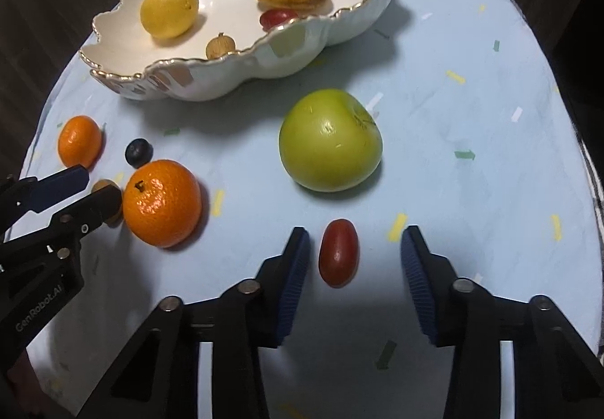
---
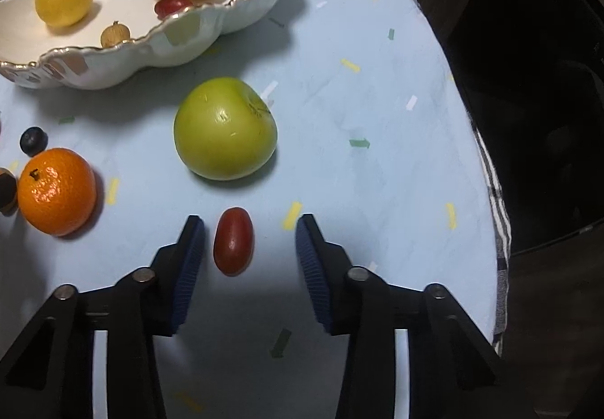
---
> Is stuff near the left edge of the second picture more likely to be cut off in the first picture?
No.
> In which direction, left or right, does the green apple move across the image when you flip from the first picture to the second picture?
Left.
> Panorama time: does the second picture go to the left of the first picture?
No.
